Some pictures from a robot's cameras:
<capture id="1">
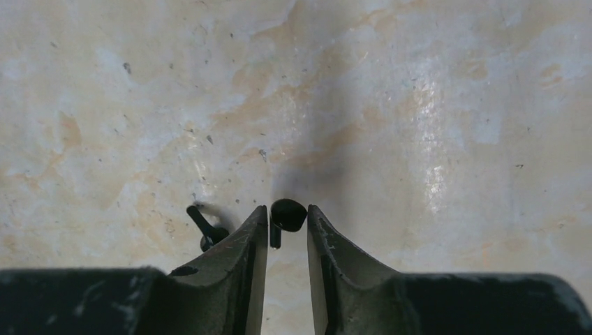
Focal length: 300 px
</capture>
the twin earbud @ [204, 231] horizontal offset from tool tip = 4.6 cm left
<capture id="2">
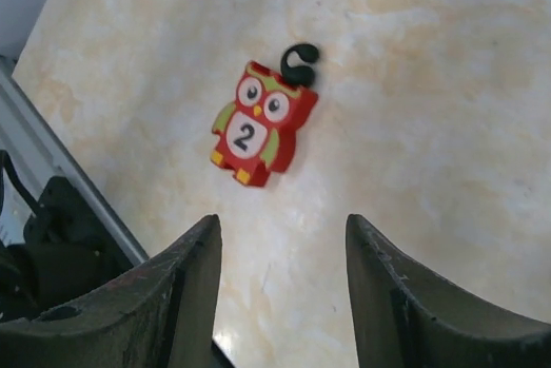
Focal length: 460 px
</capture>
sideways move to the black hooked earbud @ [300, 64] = 0.7 cm right
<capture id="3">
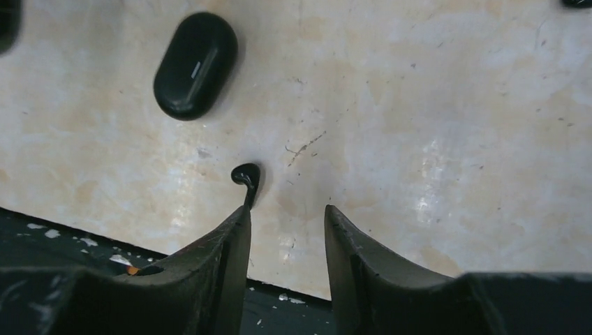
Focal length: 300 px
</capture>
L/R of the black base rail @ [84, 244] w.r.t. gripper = Left
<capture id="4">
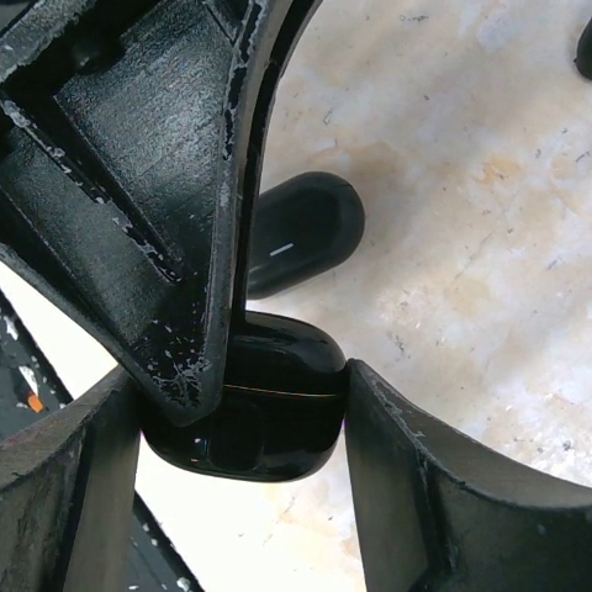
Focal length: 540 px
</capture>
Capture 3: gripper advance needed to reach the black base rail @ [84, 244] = 2.3 cm
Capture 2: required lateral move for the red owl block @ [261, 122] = Left
